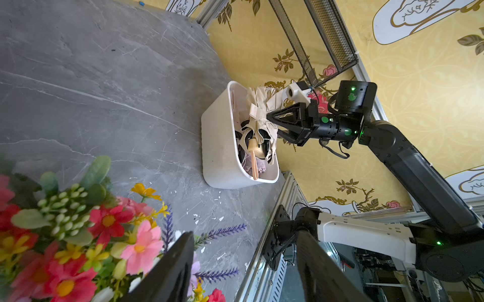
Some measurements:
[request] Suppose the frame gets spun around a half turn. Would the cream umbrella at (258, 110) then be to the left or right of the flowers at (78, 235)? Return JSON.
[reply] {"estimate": "left"}
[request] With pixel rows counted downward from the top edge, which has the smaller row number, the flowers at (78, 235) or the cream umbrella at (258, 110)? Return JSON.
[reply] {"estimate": "the cream umbrella"}
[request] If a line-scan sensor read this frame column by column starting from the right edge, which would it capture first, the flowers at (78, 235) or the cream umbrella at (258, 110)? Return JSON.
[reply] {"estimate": "the cream umbrella"}
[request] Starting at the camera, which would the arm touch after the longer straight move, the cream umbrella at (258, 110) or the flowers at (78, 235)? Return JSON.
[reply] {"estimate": "the cream umbrella"}
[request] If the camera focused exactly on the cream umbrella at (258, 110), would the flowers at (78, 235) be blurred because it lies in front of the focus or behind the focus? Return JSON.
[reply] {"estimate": "in front of the focus"}
